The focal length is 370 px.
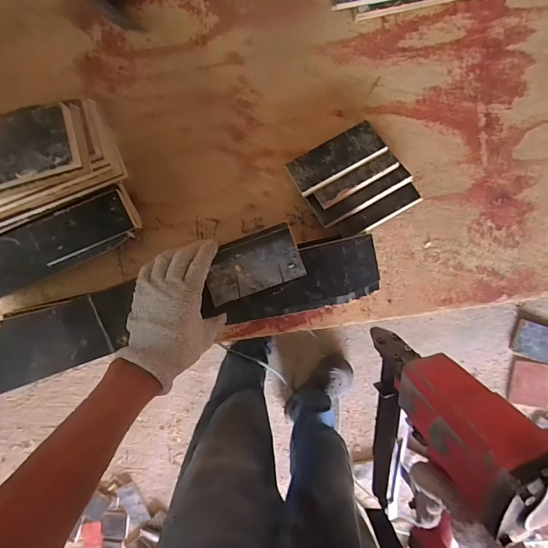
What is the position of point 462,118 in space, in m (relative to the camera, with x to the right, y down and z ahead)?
(0.301, -0.249, 0.598)

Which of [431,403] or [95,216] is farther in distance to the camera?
[95,216]

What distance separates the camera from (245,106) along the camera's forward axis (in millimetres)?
582

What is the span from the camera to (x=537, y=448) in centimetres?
27.8

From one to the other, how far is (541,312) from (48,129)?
1548 millimetres

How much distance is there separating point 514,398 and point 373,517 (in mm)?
1069

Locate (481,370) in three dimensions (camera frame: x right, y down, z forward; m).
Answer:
(0.754, 0.352, 1.363)

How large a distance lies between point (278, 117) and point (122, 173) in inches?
9.86

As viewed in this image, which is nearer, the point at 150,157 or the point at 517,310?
the point at 150,157

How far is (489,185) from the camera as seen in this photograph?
0.61 metres

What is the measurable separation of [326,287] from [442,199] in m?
0.24

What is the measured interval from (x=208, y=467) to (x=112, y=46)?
25.80 inches

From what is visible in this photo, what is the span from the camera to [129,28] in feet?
1.86

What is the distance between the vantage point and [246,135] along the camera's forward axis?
0.58 m

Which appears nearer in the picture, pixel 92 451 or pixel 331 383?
pixel 92 451

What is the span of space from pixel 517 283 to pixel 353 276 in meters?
0.30

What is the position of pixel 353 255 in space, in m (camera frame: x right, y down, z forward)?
(0.117, -0.027, 0.549)

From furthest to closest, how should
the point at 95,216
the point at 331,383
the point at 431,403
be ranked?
the point at 331,383, the point at 95,216, the point at 431,403

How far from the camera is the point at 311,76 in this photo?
0.58 meters

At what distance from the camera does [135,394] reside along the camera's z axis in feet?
1.25

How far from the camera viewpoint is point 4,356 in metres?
0.50

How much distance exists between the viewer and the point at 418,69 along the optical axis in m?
0.59

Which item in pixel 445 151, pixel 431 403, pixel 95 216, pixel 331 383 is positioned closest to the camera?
pixel 431 403
